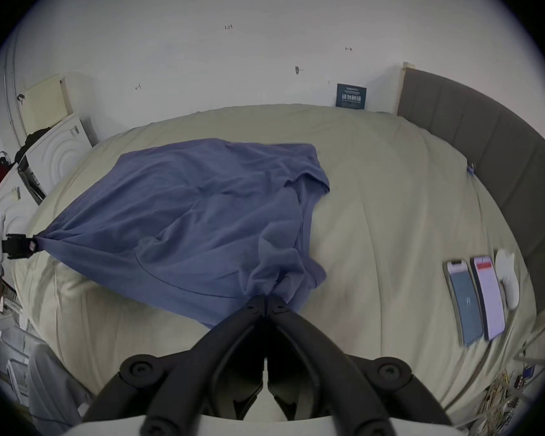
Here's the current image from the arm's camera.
Report the depth value at the spot at (338, 305). [cm]
=> 17.9 cm
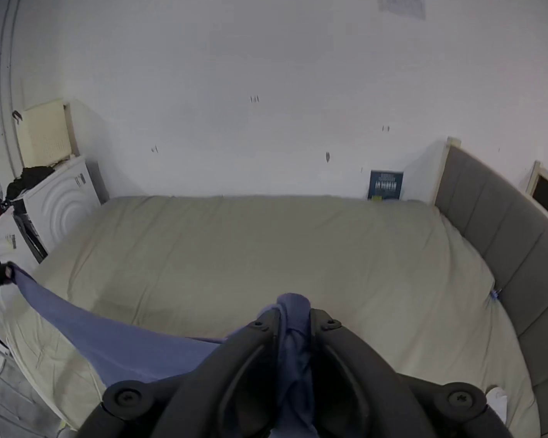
Report the depth value at the spot at (182, 132). [cm]
=> 107.3 cm
